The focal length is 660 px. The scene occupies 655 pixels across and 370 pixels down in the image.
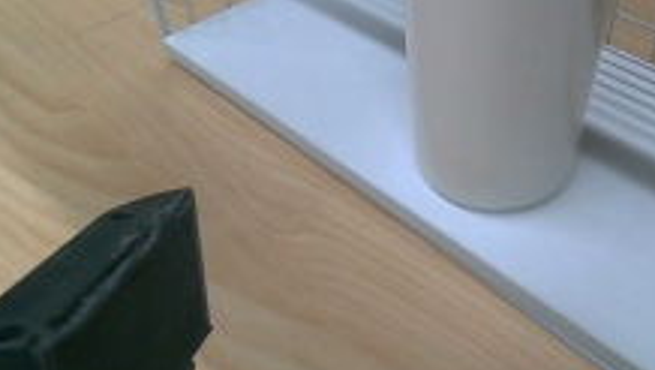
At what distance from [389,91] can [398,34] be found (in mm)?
50

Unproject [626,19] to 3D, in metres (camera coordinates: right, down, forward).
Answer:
(0.174, -0.097, 0.356)

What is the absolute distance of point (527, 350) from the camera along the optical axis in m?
0.220

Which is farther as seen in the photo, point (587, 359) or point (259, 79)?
point (259, 79)

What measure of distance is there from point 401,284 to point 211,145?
0.403 feet

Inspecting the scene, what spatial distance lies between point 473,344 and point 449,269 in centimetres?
3.4

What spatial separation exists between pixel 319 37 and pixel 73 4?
179mm

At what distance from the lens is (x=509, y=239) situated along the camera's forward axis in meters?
0.238

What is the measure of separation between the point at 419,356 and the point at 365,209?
0.242 ft

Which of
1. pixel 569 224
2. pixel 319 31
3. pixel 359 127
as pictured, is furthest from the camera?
pixel 319 31

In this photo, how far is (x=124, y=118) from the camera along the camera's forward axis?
0.344m

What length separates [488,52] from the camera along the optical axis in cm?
19.3

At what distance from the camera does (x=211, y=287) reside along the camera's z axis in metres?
0.260

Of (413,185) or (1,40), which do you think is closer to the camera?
(413,185)

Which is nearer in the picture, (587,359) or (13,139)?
(587,359)

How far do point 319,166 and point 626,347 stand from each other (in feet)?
0.506

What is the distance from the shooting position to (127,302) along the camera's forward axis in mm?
75

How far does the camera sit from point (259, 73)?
1.085 ft

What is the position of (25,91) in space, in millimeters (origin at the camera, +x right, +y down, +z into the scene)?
(-155, -49, 370)

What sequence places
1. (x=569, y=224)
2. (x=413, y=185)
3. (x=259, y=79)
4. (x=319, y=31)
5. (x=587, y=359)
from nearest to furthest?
1. (x=587, y=359)
2. (x=569, y=224)
3. (x=413, y=185)
4. (x=259, y=79)
5. (x=319, y=31)

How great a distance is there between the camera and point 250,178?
30.1 cm

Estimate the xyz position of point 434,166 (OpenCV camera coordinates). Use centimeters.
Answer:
(4.1, -0.7, 24.8)

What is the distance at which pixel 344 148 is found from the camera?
0.284 meters
